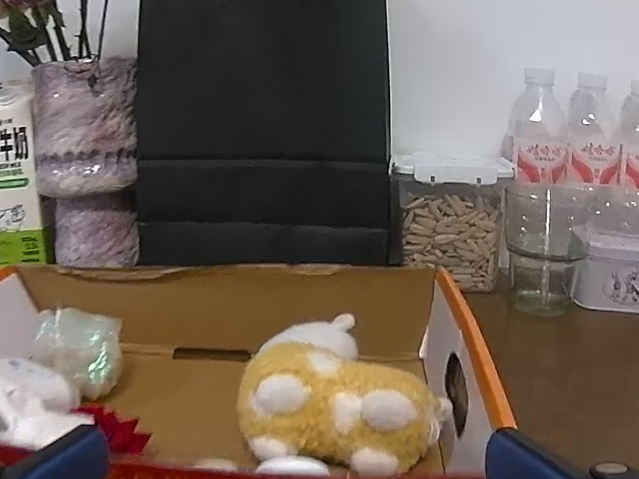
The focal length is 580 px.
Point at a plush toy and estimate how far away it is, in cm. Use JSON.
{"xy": [336, 393], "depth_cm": 27.5}
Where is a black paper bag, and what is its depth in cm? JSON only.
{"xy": [262, 104], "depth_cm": 52.3}
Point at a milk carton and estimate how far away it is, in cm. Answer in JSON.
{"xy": [8, 182], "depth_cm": 61.7}
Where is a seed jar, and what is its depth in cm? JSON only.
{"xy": [449, 221], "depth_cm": 52.6}
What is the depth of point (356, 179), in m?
0.52
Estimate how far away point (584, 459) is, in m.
0.29
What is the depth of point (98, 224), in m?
0.60
